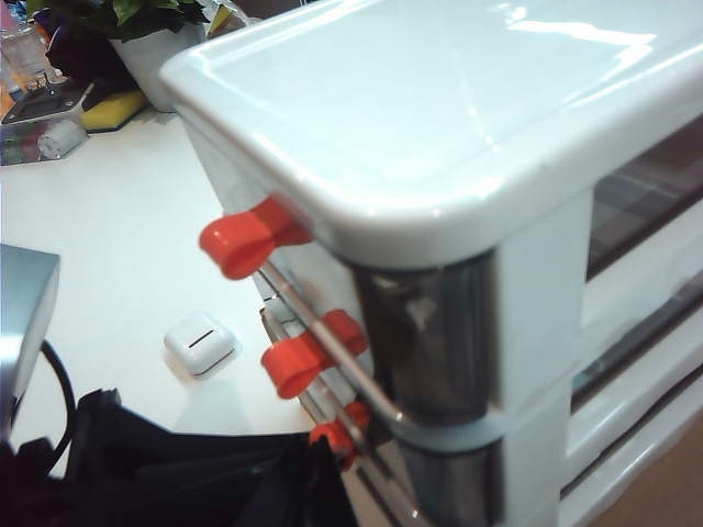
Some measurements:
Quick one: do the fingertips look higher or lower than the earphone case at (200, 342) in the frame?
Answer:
lower
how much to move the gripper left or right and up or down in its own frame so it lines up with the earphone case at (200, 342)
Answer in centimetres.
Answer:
left by 11.8 cm, down by 17.5 cm
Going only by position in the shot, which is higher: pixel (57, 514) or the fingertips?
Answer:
the fingertips
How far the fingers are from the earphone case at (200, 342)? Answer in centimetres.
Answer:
31.6 cm
